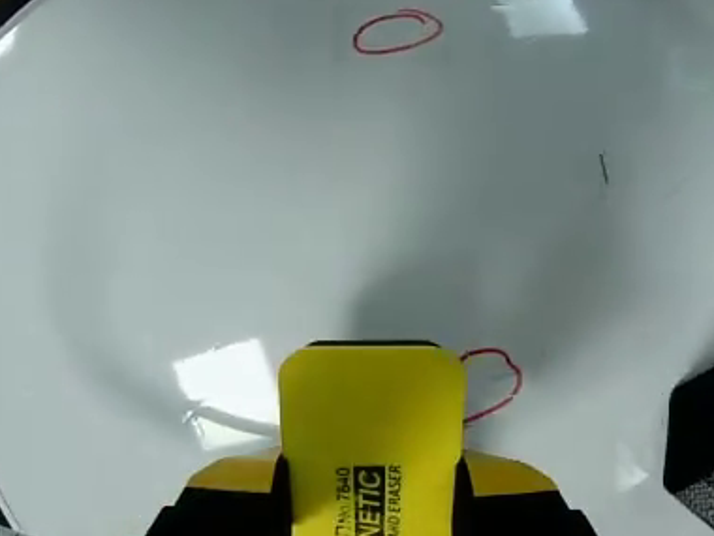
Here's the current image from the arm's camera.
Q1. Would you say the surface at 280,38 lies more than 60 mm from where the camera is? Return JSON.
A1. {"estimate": true}

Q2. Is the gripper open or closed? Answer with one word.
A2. Closed

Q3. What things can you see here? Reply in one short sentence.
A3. A yellow magnetic eraser, a shiny white surface with red and dark pen marks, black and yellow gripper fingers, and a black object at the right edge.

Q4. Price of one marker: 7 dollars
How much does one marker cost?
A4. 7 dollars

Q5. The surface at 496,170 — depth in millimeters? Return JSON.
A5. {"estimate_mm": 153}

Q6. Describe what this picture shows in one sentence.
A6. A gripper holds a yellow eraser over a glossy white surface that has red loops and a short dark line drawn on it.

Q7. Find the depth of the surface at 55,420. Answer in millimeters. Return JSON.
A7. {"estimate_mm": 166}

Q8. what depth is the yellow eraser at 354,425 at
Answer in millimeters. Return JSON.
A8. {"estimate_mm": 88}

